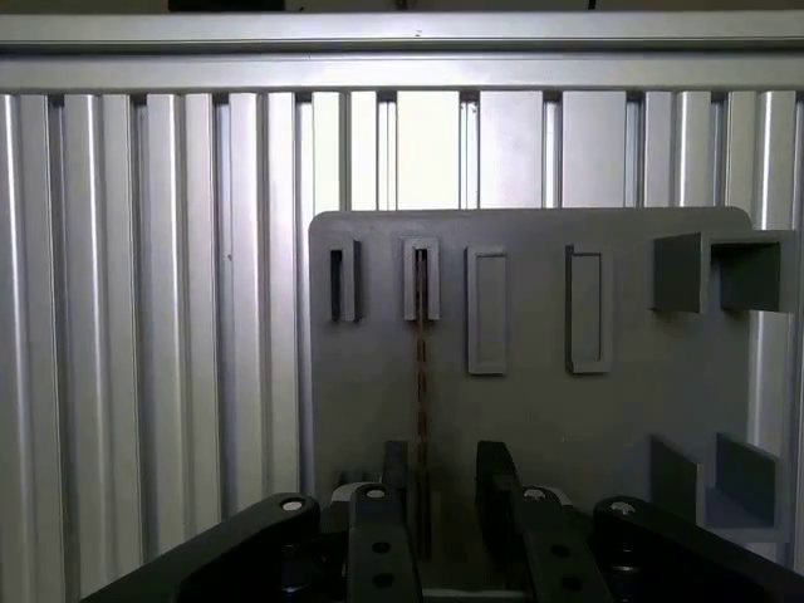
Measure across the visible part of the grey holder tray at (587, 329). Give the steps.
Physical size ≈ 20.5 cm
Edge pixels: (312, 367), (746, 375)
Size in pixels = √((746 - 312)² + (375 - 367)²) = 434 px
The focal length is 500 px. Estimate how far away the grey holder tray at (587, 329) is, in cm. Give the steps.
Depth = focal length × physical size / size in pixels = 500 × 20.5 / 434 = 23.6 cm
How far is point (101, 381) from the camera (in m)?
0.24
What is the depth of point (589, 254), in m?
0.22
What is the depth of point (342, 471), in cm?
23.4
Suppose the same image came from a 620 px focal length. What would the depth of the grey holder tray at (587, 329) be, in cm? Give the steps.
Depth = focal length × physical size / size in pixels = 620 × 20.5 / 434 = 29.3 cm
